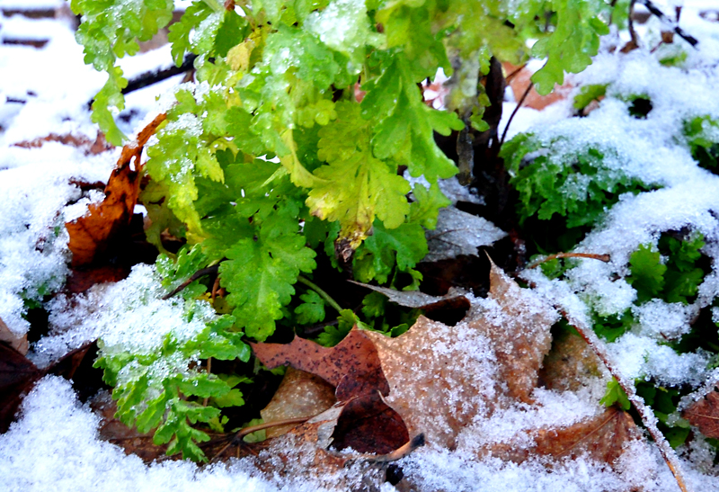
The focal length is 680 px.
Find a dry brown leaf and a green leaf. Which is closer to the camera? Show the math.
Dry brown leaf: pixel (113, 202), depth ≈ 28.5 cm
Green leaf: pixel (355, 180), depth ≈ 24.3 cm
Compare the depths: 24.3 < 28.5
Closer: green leaf
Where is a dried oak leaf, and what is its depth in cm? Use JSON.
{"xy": [467, 361], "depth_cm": 25.8}
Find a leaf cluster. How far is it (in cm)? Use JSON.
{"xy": [563, 181], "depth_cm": 31.4}
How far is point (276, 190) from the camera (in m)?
0.254
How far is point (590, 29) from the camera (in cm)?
21.9
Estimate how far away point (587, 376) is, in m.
0.264
